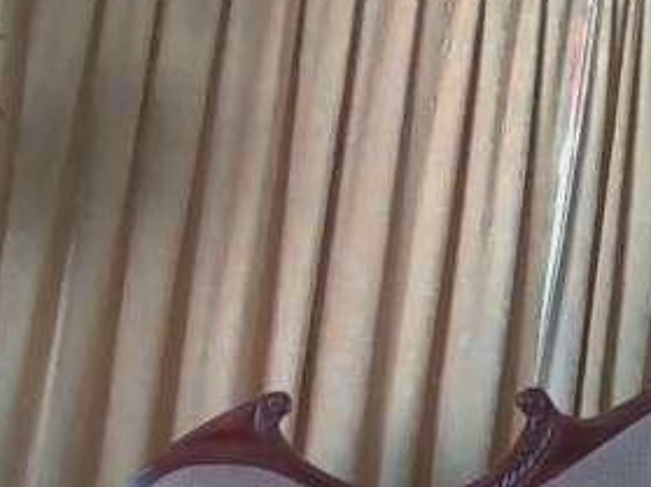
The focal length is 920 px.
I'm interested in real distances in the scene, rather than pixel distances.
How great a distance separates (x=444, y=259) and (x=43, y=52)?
3.950 ft

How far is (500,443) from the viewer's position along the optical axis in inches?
97.53

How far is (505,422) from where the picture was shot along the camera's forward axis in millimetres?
2464

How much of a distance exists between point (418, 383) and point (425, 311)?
19.8 centimetres

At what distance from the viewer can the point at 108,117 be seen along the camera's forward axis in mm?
2505

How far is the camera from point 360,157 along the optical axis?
2524 mm

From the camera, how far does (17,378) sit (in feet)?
8.007

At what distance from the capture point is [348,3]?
2.568 meters

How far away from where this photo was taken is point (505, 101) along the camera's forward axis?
255.6 cm

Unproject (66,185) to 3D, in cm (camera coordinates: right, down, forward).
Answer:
(-68.2, -15.0, 248.2)

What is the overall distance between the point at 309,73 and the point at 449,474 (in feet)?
3.783

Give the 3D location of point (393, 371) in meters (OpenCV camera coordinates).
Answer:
(0.185, 0.351, 2.478)

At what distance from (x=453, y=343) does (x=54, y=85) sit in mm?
1270

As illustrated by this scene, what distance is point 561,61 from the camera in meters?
2.576

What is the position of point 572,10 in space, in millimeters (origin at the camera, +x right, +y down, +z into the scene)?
(694, -650, 2594)

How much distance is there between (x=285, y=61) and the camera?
2.550 m

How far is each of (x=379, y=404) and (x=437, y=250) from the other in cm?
44.8

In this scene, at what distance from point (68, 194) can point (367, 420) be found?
0.996 metres
